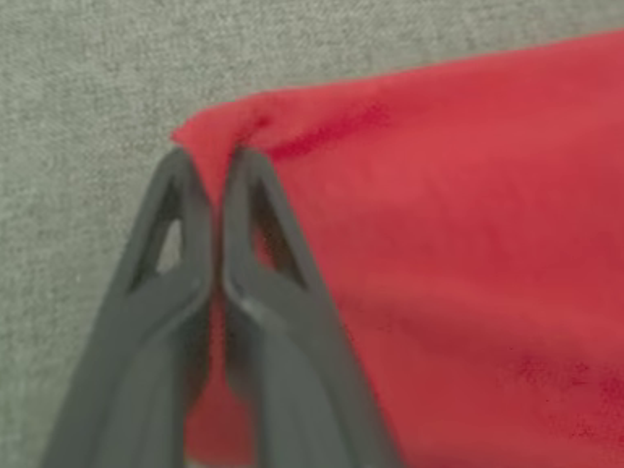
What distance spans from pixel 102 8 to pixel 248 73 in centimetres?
3.1

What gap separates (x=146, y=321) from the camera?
3.01 inches

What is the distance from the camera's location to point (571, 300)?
0.399 ft

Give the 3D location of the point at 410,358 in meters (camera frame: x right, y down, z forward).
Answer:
(0.014, 0.017, 0.118)

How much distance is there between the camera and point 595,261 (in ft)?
0.406

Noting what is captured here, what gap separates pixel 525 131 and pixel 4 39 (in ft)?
0.299

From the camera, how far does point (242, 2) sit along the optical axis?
5.57 inches

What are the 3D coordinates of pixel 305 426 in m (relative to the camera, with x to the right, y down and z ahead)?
(-0.001, 0.017, 0.071)

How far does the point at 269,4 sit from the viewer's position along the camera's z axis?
14.2 centimetres

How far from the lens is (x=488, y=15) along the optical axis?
144 millimetres

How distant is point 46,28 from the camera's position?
0.447ft

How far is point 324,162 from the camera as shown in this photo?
0.125m

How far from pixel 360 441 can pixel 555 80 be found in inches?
3.38

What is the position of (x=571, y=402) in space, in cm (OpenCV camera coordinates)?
(3.5, 2.3, 11.7)

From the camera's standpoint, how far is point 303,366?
0.075 meters
